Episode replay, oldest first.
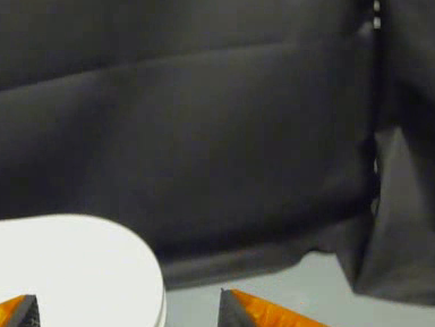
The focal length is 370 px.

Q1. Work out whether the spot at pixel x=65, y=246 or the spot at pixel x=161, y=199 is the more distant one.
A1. the spot at pixel x=161, y=199

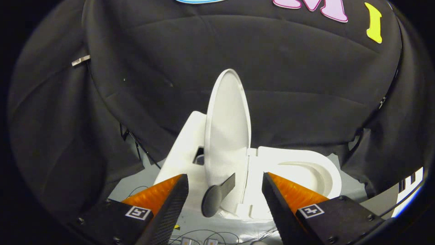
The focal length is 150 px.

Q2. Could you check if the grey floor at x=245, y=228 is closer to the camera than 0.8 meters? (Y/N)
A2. Y

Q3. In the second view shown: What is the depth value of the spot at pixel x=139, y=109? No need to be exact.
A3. 0.79 meters

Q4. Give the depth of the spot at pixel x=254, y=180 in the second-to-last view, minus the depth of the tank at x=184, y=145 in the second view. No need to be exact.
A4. 0.39 meters

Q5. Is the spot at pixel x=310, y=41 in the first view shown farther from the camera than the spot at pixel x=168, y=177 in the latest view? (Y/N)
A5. Y

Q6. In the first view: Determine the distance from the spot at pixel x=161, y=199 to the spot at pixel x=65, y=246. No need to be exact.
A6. 0.38 meters

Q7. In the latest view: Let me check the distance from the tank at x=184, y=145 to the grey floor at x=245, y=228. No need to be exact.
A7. 0.53 meters

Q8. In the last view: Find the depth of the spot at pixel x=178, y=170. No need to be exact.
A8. 0.38 meters

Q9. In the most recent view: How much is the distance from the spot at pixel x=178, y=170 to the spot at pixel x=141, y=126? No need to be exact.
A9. 0.62 meters

